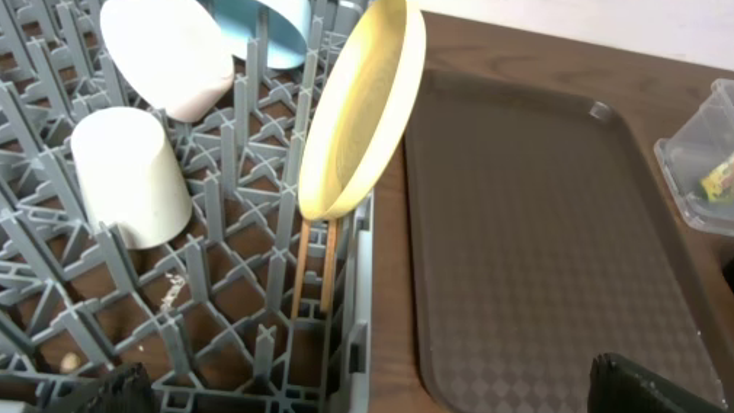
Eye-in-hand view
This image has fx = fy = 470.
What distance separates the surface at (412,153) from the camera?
I'd say 19.8 inches.

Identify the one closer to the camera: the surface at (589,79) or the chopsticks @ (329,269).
The chopsticks @ (329,269) is in front.

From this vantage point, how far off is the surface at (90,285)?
Depth: 14.0 inches.

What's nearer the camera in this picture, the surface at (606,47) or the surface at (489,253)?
Looks like the surface at (489,253).

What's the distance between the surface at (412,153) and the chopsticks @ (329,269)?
Roughly 6.9 inches in a straight line.

